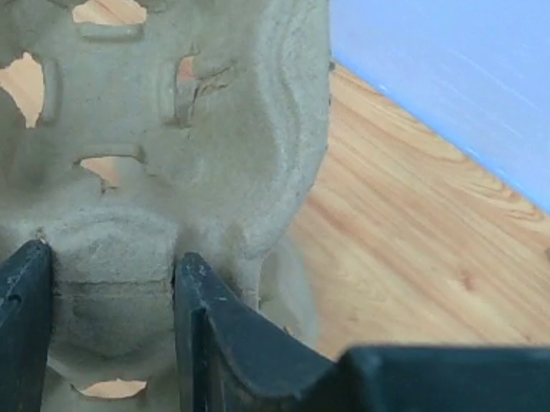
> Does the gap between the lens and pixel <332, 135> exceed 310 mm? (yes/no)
Yes.
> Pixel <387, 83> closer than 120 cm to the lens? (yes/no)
Yes.
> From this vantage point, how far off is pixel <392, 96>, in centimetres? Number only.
55.3
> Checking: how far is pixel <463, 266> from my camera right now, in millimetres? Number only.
520
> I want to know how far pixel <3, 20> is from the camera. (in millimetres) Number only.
155
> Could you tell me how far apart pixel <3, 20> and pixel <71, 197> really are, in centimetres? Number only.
5.3
